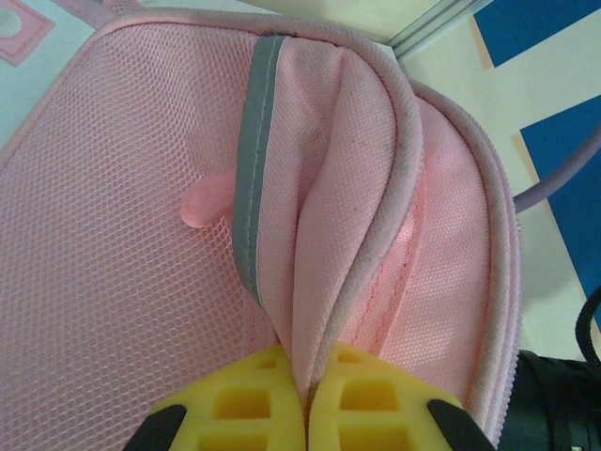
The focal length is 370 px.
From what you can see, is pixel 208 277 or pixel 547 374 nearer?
pixel 208 277

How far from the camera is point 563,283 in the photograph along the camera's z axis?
597 millimetres

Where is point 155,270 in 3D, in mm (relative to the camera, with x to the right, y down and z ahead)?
(-51, 16, 129)

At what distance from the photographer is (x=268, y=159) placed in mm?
95

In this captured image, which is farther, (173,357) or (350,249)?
(173,357)

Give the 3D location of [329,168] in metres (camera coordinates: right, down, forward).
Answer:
(0.006, -0.013, 0.085)

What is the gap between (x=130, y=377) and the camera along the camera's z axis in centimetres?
11.9

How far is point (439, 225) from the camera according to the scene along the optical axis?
0.10 m

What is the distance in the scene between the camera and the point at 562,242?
0.59 meters

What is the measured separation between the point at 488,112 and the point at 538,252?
249 mm

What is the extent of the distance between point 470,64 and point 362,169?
0.66 metres

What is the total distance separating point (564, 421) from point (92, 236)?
199mm

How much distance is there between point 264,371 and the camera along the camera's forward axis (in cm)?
7.5

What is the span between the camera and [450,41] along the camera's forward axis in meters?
0.64

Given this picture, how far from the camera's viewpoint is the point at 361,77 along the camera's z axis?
9.2cm

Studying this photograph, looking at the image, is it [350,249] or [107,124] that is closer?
[350,249]

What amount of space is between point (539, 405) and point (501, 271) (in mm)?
91

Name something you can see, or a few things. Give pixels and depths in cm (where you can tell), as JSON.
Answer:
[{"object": "mesh pocket", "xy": [122, 282]}, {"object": "grey strip", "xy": [252, 169], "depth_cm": 9.6}]
